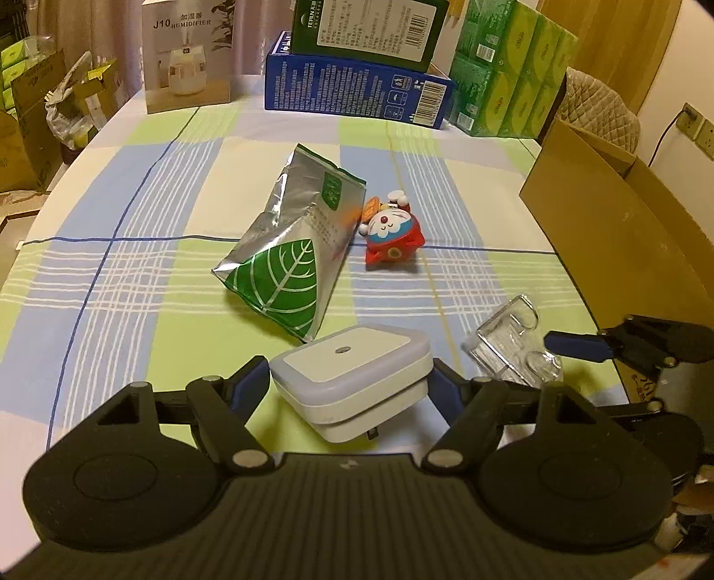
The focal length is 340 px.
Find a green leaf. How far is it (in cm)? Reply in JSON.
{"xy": [290, 249], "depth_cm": 22.8}
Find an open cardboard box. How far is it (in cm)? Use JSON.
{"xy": [625, 232], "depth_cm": 24.0}
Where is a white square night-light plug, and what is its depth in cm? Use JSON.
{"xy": [352, 374], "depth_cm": 11.7}
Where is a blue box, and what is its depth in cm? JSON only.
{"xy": [357, 89], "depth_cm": 43.0}
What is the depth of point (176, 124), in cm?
38.2
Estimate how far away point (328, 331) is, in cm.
23.6
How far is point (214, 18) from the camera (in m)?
0.321
